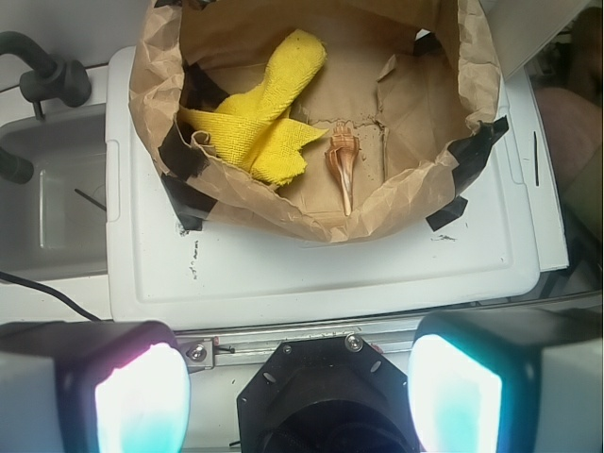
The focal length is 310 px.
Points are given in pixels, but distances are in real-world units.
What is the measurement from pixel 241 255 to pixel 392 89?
0.694 ft

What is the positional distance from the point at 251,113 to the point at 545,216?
0.982 feet

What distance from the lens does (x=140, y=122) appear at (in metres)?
0.200

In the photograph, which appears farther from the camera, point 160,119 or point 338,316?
point 338,316

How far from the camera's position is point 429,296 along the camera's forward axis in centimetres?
28.1

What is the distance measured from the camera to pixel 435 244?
0.286 m

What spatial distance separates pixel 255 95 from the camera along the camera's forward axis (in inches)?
11.00

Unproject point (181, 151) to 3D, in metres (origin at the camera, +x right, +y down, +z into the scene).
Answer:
(-0.062, -0.047, 0.181)

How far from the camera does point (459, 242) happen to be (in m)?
0.286

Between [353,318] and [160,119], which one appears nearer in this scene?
[160,119]

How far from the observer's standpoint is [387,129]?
0.289 m

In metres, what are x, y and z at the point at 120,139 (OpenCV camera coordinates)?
(-0.167, -0.092, 0.304)

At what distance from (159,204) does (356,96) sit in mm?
214

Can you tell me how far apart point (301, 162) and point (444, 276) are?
16.8 cm

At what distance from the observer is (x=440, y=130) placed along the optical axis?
0.922 feet

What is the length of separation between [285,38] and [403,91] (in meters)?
0.123

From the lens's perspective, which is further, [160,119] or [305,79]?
[305,79]

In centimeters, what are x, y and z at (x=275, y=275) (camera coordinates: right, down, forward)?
(-1.1, 4.0, 28.5)

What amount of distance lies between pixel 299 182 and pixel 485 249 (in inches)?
7.32

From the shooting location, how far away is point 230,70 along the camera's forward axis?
0.297m

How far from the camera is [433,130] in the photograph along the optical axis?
28.5cm
